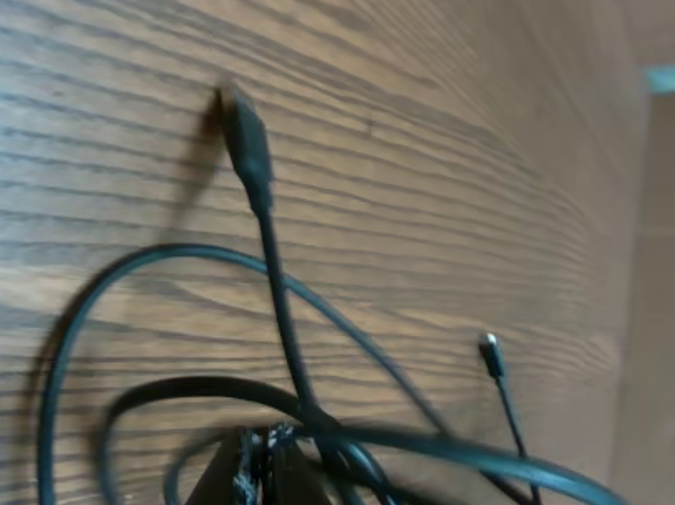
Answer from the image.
Question: Counting the black plug at <241, 123> and the small plug at <488, 340>, how many lie further left in the image than the small plug at <488, 340>: one or none?
Answer: one

Question: Moving the black plug at <241, 123> and the small plug at <488, 340> only sideways so that one eclipses the other as seen from the camera, which does the eclipsing, the small plug at <488, 340> or the black plug at <241, 123>?
Answer: the black plug

Question: Sliding the camera sideways to centre the small plug at <488, 340>, which way should it move, left or right?
Answer: right

Question: Suppose a leash fixed at the camera lets a toy go as far as the black plug at <241, 123> at most. Could the toy get to the small plug at <488, 340>?
Answer: no

